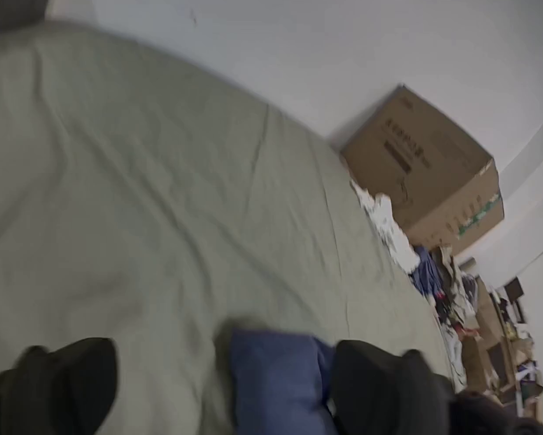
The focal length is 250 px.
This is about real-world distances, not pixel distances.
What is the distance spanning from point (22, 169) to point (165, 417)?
0.285 meters

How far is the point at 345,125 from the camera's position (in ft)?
3.879

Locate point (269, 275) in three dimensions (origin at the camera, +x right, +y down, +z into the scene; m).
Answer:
(-0.002, 0.075, 0.323)

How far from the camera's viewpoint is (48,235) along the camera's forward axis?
16.2 cm

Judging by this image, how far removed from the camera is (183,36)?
2.482ft

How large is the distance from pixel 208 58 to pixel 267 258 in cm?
88.5

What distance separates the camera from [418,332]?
0.570 m

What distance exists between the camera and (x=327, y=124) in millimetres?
1164

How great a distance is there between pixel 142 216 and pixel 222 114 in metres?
0.429

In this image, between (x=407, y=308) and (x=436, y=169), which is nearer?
(x=407, y=308)

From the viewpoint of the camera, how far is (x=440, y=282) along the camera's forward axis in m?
0.906

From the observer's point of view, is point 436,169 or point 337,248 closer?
point 337,248

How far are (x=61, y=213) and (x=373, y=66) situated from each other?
1242mm

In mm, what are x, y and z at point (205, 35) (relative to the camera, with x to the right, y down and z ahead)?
(-218, -706, 774)

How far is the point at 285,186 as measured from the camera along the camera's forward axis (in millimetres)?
529

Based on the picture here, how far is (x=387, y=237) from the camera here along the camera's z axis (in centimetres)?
77.6

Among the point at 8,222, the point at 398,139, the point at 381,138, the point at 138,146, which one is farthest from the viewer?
the point at 381,138

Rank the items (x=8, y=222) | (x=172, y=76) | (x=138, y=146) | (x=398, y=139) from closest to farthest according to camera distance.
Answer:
(x=8, y=222)
(x=138, y=146)
(x=172, y=76)
(x=398, y=139)

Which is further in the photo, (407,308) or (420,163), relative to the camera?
(420,163)

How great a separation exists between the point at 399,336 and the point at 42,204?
664 mm

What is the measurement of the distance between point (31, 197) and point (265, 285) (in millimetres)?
287

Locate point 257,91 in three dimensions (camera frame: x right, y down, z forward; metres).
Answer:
(-0.045, -0.538, 0.989)

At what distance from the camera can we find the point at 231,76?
917 mm
